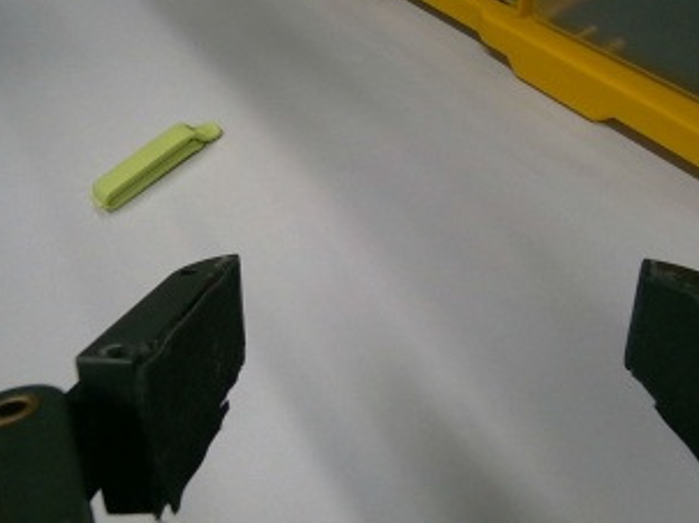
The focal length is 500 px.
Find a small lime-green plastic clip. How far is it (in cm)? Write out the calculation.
Pixel: (184, 137)
Endpoints: (95, 202), (206, 123)
Span in the image = √((206 − 95)² + (202 − 123)²) = 136 px
Physical span ≈ 6.5 cm
Distance from the camera = focal length × physical span ÷ span in the image = 500 × 6.5 ÷ 136 = 23.9 cm
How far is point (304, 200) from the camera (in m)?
0.224
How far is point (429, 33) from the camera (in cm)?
28.9
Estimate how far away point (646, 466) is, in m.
0.148
